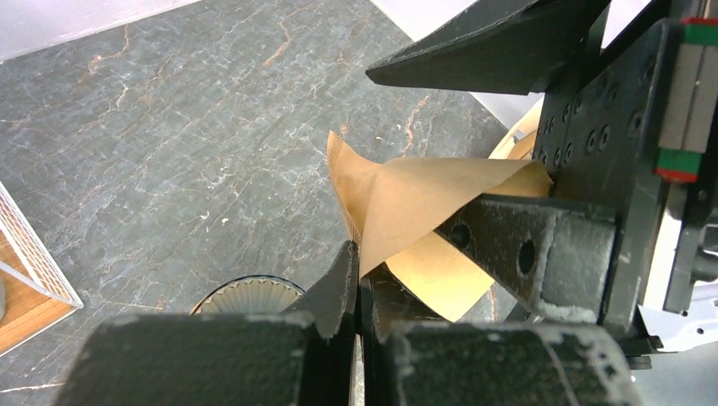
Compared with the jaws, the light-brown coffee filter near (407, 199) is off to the right.
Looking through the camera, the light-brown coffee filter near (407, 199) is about 5.0 inches away.
